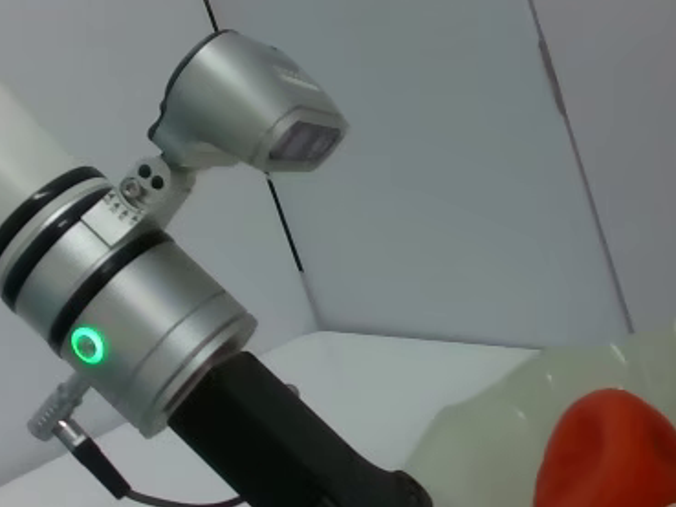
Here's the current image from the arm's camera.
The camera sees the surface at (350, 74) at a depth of 33 in.
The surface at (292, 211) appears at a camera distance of 40 in.
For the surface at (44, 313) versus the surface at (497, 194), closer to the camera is the surface at (44, 313).
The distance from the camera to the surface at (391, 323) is 37 in.
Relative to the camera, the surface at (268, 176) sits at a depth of 41 in.
